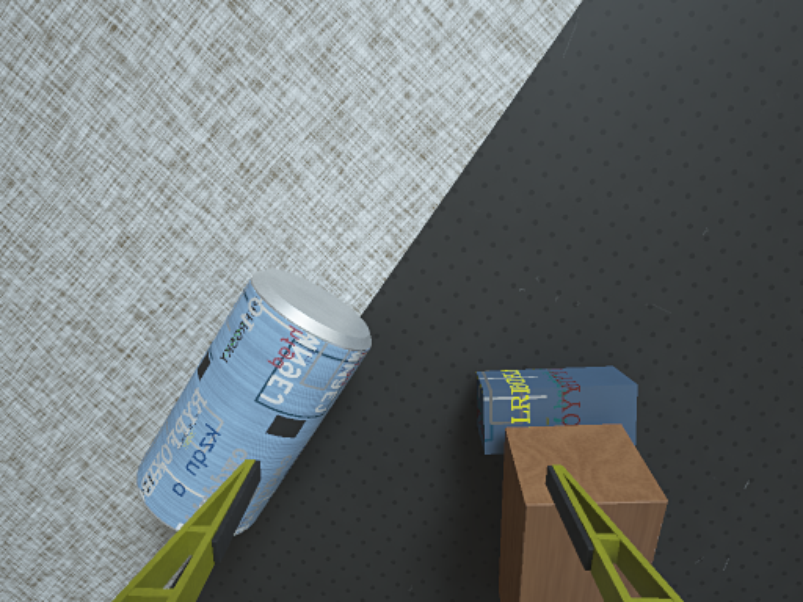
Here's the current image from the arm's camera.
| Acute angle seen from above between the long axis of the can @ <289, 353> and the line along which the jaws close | 58° |
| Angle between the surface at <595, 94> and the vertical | 90° |
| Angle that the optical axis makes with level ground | 80° |
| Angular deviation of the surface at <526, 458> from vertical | 16° |
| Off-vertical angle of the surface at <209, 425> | 74° |
